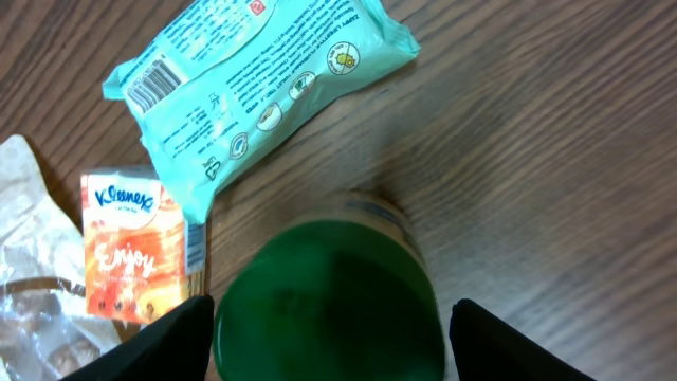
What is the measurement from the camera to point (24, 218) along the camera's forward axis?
0.178m

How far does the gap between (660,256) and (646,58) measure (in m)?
0.089

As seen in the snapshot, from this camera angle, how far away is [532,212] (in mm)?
161

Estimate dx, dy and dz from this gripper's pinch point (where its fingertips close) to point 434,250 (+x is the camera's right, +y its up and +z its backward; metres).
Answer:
(0.049, 0.005, -0.075)

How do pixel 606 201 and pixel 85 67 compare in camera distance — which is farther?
pixel 85 67

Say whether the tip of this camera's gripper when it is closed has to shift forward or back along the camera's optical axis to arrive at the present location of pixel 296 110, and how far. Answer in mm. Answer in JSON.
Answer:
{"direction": "forward", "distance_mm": 48}

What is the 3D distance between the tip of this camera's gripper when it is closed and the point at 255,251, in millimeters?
97

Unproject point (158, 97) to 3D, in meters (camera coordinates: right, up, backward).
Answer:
(-0.078, 0.040, -0.150)

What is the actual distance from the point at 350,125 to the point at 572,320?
144mm

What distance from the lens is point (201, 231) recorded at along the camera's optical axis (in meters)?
0.175

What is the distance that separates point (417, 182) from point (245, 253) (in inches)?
3.80

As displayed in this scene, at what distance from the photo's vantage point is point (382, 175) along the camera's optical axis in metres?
0.168

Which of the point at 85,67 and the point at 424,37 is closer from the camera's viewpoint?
the point at 424,37

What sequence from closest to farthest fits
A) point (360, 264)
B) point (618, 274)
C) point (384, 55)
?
point (360, 264) → point (384, 55) → point (618, 274)

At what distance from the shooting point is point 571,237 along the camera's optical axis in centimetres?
16.0

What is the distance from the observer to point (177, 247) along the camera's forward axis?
0.162m

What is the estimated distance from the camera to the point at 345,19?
13.4 cm

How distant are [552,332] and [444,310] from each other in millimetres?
53

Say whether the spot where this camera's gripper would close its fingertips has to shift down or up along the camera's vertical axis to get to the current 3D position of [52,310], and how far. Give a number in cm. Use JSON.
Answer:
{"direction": "down", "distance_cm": 3.1}

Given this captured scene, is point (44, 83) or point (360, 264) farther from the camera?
point (44, 83)

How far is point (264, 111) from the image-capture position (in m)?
0.140

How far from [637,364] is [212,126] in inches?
8.99

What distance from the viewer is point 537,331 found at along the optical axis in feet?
0.554

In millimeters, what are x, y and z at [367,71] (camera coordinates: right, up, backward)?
(13, 48, -139)

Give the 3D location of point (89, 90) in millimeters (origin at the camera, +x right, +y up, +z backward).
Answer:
(-131, 53, -181)

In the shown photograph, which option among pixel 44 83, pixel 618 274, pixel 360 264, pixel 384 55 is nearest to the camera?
pixel 360 264

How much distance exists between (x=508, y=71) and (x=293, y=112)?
9.8cm
